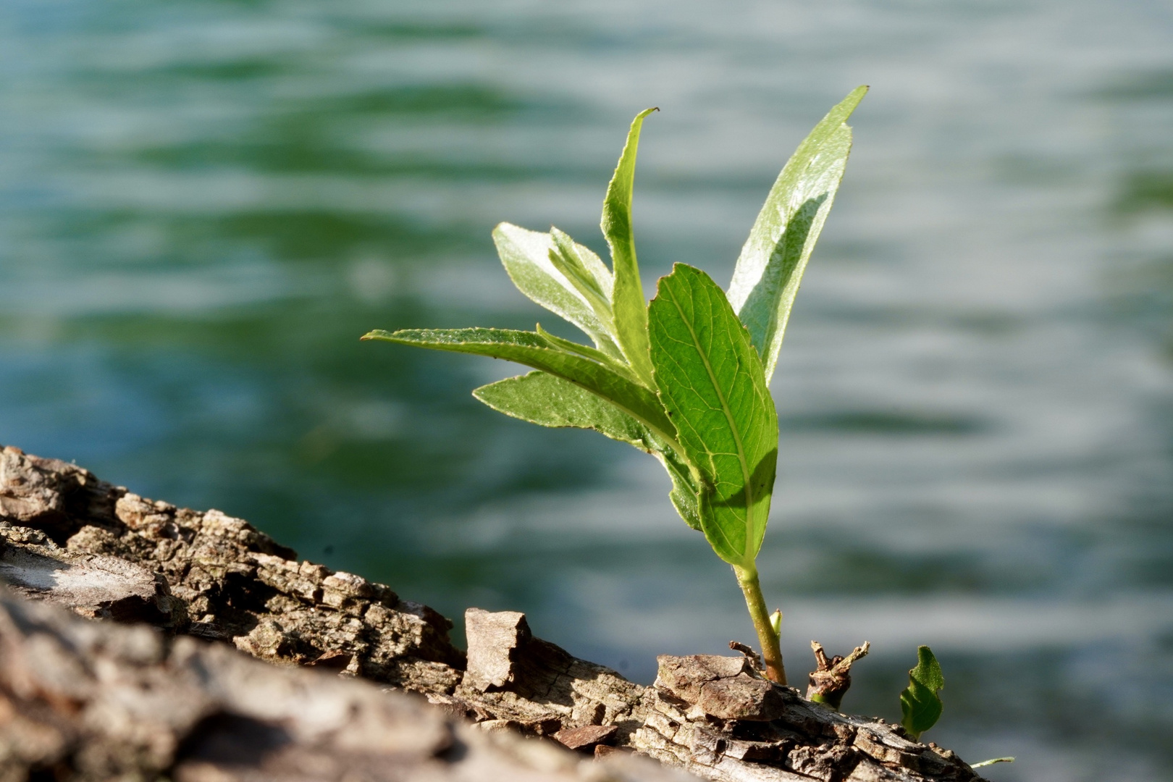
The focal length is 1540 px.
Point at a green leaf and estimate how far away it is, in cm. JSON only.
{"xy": [543, 361], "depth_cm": 19.4}
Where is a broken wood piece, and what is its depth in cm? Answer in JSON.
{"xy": [719, 686], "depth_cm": 20.5}
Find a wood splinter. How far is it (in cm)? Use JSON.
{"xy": [832, 674], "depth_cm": 21.7}
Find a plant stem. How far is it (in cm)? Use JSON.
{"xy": [762, 623], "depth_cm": 21.7}
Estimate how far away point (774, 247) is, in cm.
21.9
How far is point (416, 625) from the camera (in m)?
0.227
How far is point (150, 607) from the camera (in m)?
0.209
